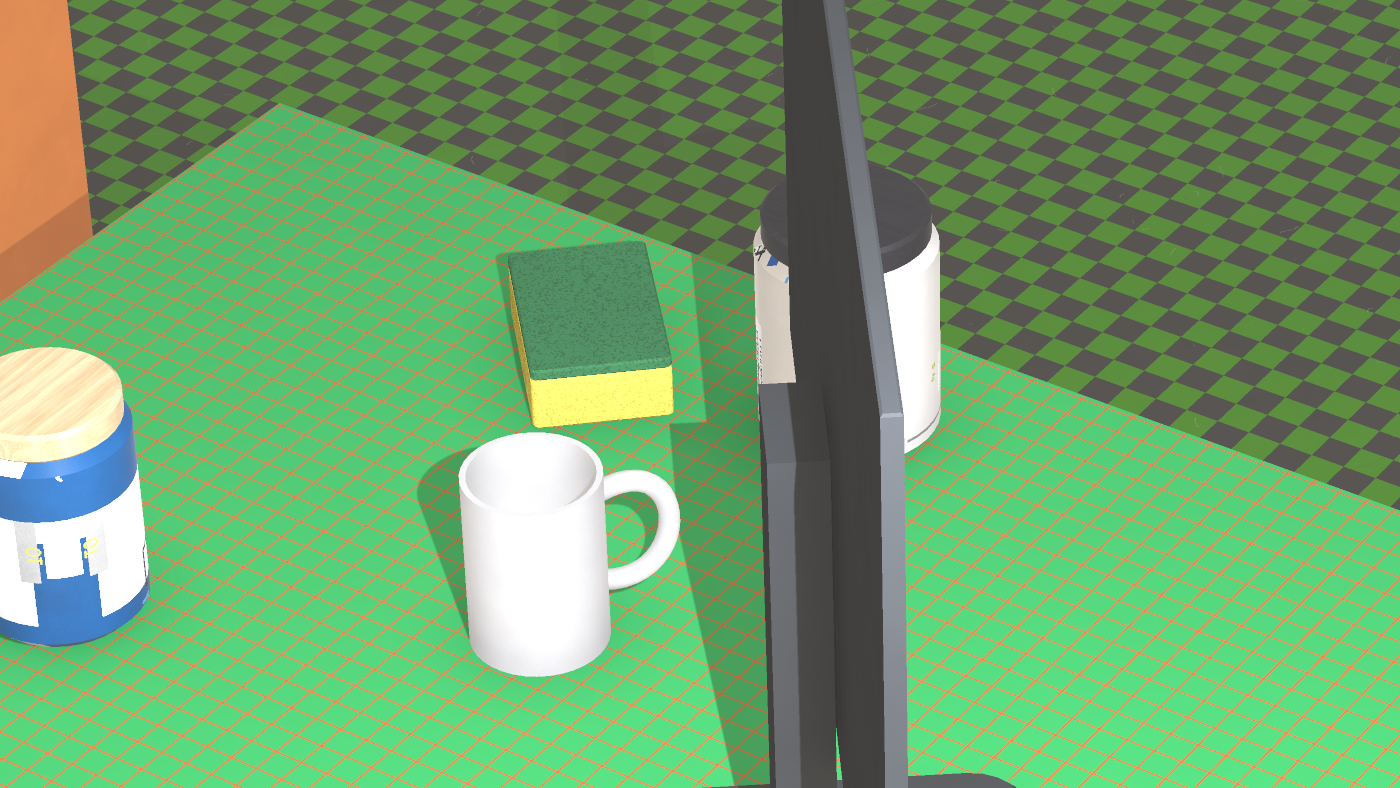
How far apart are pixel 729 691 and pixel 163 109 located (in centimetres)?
192.3

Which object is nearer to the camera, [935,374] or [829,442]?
[829,442]

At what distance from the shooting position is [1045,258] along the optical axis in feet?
13.621

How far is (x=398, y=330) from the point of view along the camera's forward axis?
9.087ft

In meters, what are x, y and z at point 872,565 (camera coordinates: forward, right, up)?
(1.953, 0.060, -0.060)

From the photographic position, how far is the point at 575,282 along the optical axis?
2737 mm

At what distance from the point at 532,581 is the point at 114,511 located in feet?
0.640

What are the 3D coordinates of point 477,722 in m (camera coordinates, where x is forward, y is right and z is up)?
(2.510, -0.100, -0.148)

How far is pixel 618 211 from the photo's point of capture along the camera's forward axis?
13.851 feet

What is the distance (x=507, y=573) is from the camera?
250.5cm

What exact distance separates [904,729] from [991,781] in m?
0.520

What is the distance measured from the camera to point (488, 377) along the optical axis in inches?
107.62

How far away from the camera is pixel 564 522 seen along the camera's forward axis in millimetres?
2491

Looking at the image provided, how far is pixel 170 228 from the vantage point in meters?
2.852

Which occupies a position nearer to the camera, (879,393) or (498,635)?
(879,393)

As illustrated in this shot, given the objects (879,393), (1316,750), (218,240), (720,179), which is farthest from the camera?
(720,179)

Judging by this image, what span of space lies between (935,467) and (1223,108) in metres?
1.701

